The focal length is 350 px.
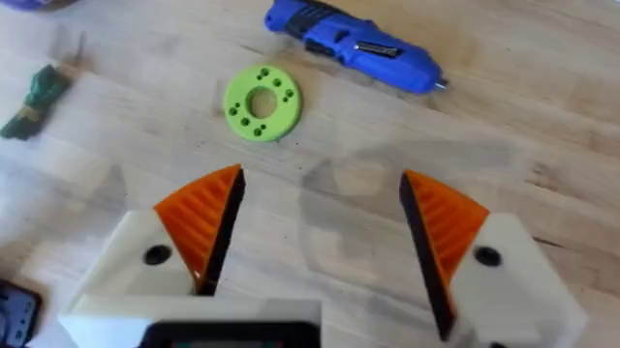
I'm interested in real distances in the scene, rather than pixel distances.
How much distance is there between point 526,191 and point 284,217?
0.925ft

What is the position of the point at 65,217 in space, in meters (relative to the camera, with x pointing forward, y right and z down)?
(0.454, -0.319, 0.063)

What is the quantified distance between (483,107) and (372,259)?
0.219m

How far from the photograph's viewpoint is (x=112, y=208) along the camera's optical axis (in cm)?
44.9

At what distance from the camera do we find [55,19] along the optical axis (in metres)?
0.450

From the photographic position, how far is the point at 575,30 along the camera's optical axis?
0.397m

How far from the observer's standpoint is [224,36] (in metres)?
0.432

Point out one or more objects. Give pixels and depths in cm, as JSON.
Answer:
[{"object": "vegetable", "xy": [35, 94], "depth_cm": 43.0}]

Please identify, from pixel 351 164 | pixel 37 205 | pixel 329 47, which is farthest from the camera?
pixel 37 205

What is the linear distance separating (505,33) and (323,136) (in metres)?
0.238

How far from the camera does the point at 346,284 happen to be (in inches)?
16.74

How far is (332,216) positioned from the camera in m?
0.425

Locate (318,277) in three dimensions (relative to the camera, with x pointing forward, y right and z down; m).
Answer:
(0.428, 0.005, 0.132)

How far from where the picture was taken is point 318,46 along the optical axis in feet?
1.290

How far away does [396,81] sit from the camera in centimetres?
38.2

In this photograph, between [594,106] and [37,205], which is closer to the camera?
[594,106]

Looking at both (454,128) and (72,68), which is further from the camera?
(72,68)

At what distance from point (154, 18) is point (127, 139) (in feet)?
0.507
